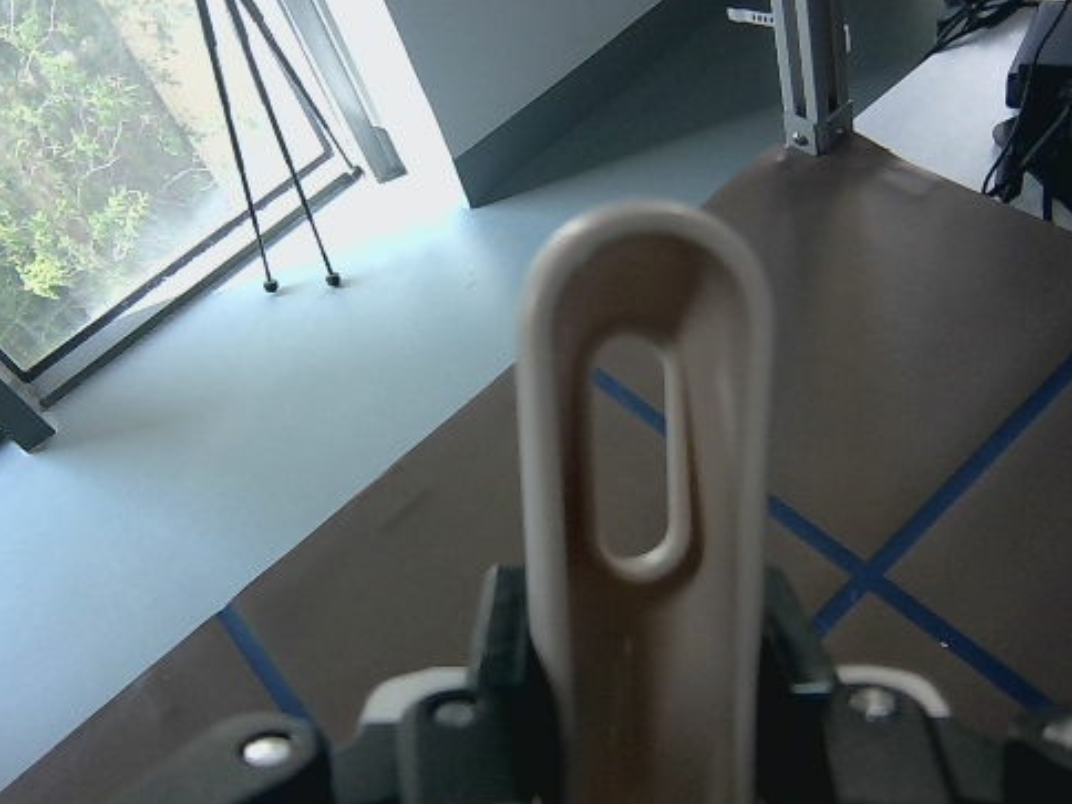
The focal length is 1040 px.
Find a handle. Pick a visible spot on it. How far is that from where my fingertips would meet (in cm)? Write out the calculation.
Where the fingertips would meet: at (639, 616), depth: about 15.9 cm
Handle: at (647, 638), depth: about 14.6 cm
Ahead = object depth - fingertip depth = 14.6 - 15.9 = -1.3 cm
Right of the fingertips: about 0.0 cm
Down from the fingertips: about 0.0 cm
Distance = sqrt(ahead^2 + right^2 + down^2) = sqrt((-1.3)^2 + 0.0^2 + 0.0^2) = 1.3 cm
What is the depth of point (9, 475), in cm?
189.8
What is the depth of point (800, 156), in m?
0.659
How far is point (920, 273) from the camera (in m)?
0.577
